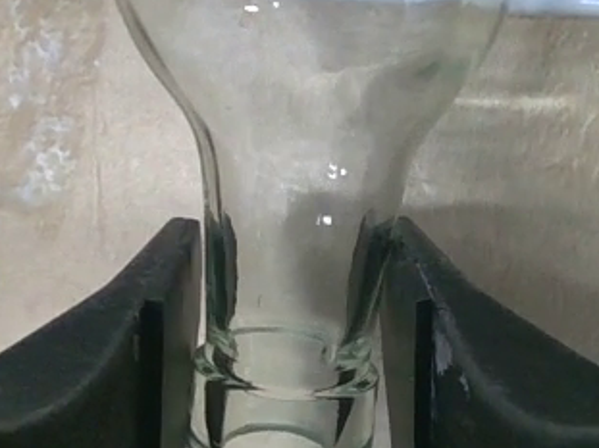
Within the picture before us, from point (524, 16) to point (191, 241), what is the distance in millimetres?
73

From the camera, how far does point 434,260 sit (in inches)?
4.76

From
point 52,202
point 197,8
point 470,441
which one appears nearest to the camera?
point 470,441

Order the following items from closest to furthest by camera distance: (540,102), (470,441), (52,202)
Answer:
(470,441)
(540,102)
(52,202)

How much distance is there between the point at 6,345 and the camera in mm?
202

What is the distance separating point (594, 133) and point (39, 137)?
0.397ft

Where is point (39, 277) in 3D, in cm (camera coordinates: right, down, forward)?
(-6.1, 1.2, 19.6)

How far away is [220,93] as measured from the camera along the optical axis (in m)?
0.114

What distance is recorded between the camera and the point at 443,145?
159 millimetres

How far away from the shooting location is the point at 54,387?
0.253 ft

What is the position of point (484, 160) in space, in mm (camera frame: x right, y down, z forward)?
(34, -12, 156)

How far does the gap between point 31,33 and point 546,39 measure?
0.115m

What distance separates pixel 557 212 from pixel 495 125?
1.9 cm

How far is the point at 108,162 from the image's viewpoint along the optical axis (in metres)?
0.186

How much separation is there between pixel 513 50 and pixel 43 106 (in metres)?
0.106

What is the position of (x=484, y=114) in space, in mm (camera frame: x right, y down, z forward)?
(34, -21, 155)

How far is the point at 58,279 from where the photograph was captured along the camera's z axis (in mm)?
194

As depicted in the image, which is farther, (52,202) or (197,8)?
(52,202)

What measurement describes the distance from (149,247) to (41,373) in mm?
48

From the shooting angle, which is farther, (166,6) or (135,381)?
(166,6)

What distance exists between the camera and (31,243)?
0.196 m

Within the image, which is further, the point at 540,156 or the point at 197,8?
the point at 540,156

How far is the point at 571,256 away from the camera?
153 mm
